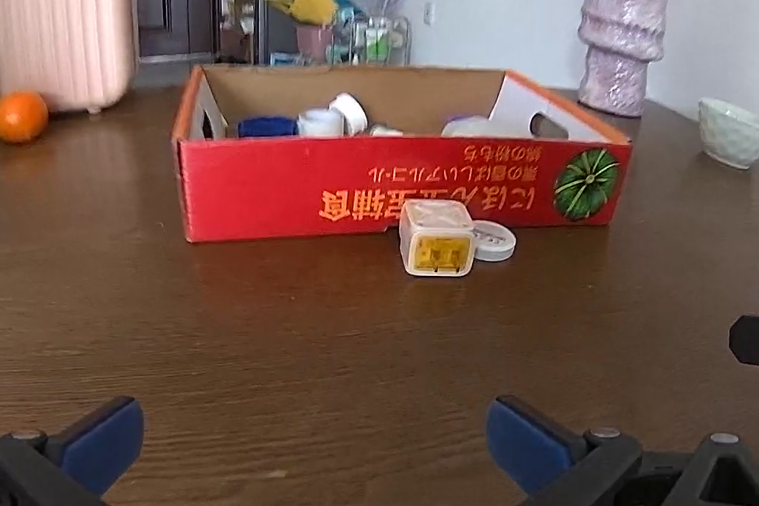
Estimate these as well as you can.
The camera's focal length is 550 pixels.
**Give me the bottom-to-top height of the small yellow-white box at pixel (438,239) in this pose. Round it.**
3 centimetres.

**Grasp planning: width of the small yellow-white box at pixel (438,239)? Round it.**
4 centimetres.

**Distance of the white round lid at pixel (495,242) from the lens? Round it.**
34 centimetres.

